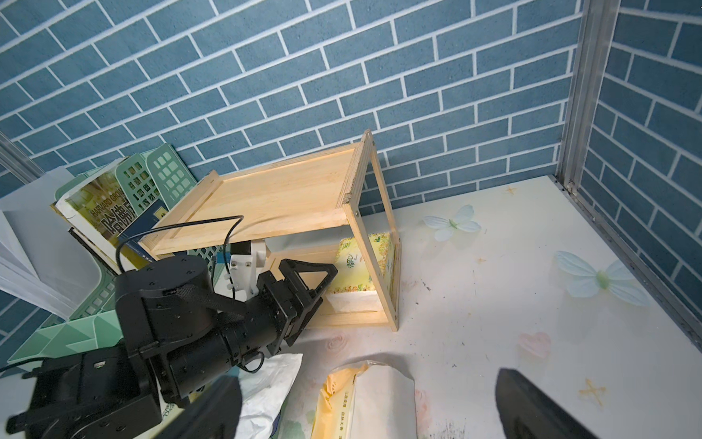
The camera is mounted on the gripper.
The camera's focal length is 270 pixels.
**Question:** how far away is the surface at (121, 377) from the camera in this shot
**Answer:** 22.5 cm

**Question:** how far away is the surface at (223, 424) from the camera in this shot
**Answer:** 8.3 cm

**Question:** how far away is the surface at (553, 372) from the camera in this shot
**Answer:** 30.6 cm

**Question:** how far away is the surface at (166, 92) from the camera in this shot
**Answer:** 55.4 cm

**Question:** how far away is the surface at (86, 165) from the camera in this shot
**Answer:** 67.5 cm

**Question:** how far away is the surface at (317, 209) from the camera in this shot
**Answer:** 31.6 cm

